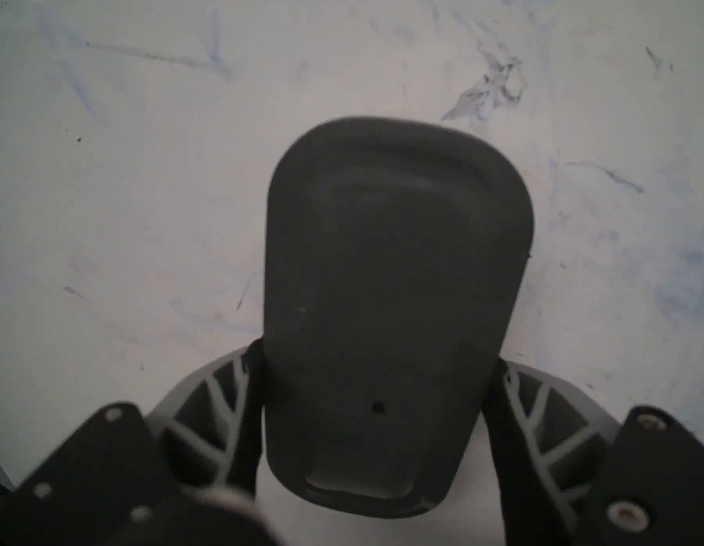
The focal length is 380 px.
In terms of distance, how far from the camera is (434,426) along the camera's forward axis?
10.4 cm

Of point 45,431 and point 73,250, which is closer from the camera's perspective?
point 73,250

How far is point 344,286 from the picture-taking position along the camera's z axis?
0.297ft

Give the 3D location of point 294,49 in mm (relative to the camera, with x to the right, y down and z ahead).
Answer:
(-15, -54, 88)

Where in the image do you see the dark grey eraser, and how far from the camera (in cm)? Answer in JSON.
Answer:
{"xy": [392, 312], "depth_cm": 9.1}

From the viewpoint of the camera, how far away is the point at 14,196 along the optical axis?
127 mm

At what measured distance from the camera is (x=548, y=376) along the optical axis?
0.306ft

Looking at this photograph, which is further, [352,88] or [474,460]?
[474,460]

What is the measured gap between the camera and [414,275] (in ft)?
0.286

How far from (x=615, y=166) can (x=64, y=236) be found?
0.569 ft

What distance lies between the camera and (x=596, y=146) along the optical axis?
8.2 cm

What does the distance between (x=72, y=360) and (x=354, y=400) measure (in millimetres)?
133

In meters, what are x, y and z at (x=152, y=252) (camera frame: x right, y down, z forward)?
(-0.065, -0.006, 0.123)

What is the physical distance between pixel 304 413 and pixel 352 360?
24 millimetres

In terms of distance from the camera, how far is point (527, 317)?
0.346 feet

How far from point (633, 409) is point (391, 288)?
0.191ft

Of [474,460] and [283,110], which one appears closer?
[283,110]

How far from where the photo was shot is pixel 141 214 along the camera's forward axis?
0.118m

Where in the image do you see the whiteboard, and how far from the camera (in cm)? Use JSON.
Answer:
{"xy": [158, 197], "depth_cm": 11.4}
